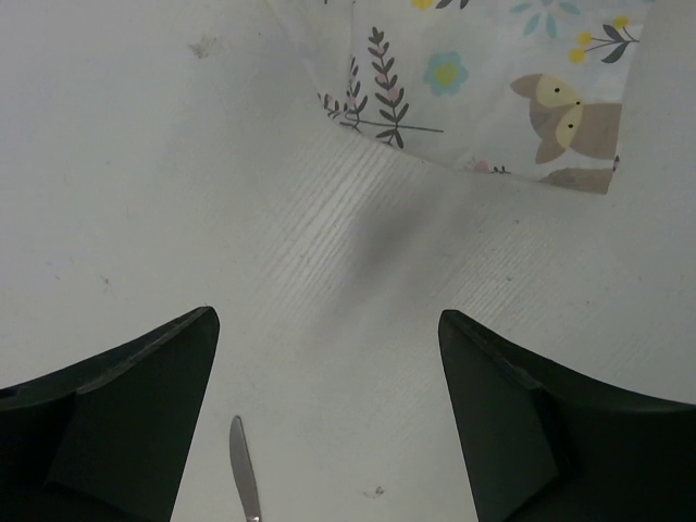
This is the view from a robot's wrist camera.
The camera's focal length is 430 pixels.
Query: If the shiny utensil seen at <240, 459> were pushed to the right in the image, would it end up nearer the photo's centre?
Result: yes
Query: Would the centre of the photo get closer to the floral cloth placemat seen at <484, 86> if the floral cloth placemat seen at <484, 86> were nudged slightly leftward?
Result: yes
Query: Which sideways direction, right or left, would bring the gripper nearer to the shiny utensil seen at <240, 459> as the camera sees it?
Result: left
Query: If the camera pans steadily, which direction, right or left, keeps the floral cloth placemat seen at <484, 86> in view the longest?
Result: right
